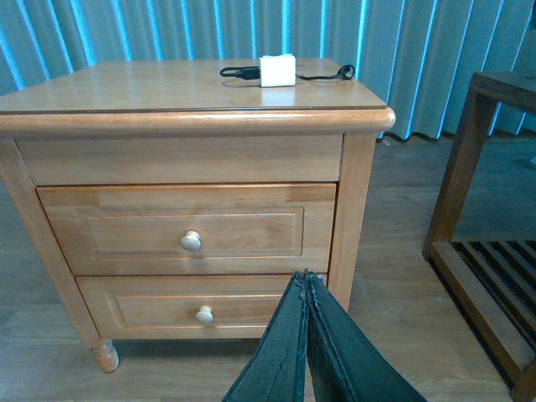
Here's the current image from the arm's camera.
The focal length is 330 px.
For the fingers to line up with the drawer @ (x=188, y=230), the hand should shift 115 mm to the left.
Along where the gripper points, the separation between its tips and the drawer @ (x=188, y=230) is 291 mm.
The range from the camera to the white charger block @ (x=276, y=70) is 439 mm.
